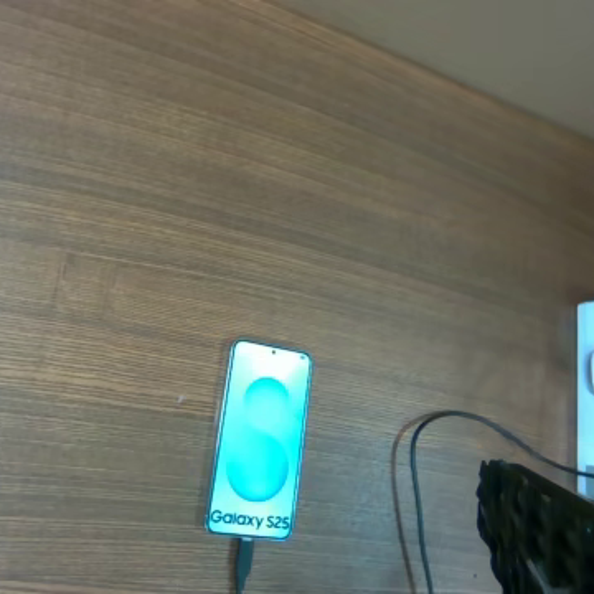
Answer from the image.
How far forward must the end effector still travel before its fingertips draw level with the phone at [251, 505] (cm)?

22.3 centimeters.

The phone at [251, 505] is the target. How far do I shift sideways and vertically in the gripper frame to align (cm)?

Right: 0.9 centimeters, down: 24.7 centimeters.

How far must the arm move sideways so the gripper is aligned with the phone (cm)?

Right: 0.9 centimeters.

